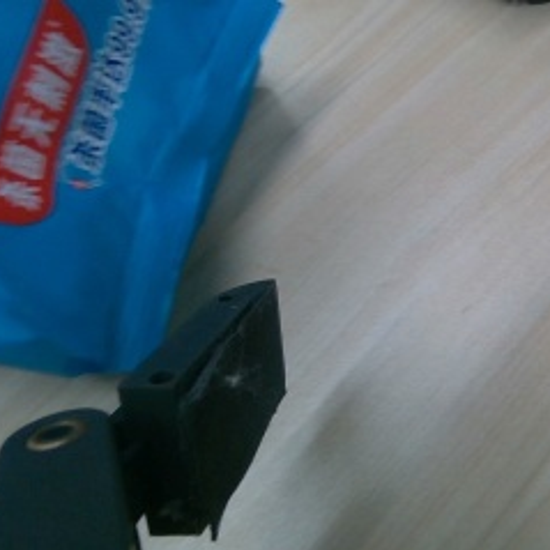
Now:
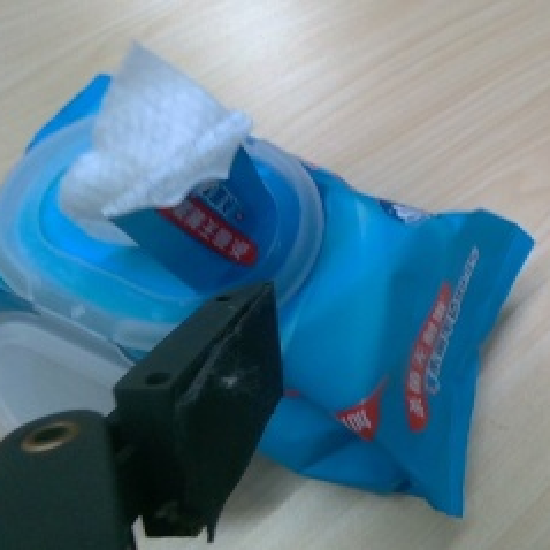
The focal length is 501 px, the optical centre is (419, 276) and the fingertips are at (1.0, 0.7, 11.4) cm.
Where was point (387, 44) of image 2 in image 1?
out of view
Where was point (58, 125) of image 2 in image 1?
out of view
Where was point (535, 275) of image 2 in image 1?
[332, 83]
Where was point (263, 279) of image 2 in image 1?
out of view
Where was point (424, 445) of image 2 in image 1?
[49, 257]
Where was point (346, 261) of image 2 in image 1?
out of view
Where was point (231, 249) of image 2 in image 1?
out of view
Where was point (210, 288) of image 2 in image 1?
out of view
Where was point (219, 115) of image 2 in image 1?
out of view
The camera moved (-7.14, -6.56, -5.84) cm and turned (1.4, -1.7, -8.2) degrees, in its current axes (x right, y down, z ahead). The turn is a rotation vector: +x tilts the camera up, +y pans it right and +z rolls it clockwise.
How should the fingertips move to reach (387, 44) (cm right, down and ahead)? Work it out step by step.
Match in image 1: out of view, so can't triangulate
Depth: about 30.6 cm
Right of the camera = (x - centre x) * depth / focal length = (387 - 419) * 30.6 / 501 = -2.0 cm
Down from the camera = (y - centre y) * depth / focal length = (44 - 276) * 30.6 / 501 = -14.2 cm
Offset = (right, down, depth) - fingertips = (-2.0, -14.2, 30.6) - (1.0, 0.7, 11.4) = (-3.0, -14.9, 19.2) cm
Between the fingers? no
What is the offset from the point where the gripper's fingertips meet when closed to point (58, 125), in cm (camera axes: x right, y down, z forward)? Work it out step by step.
Match in image 1: out of view, so can't triangulate
Depth: about 21.6 cm
Right of the camera: about -15.7 cm
Down from the camera: about -6.6 cm
Offset = (right, down, depth) - fingertips = (-15.7, -6.6, 21.6) - (1.0, 0.7, 11.4) = (-16.7, -7.3, 10.2) cm
Between the fingers? no
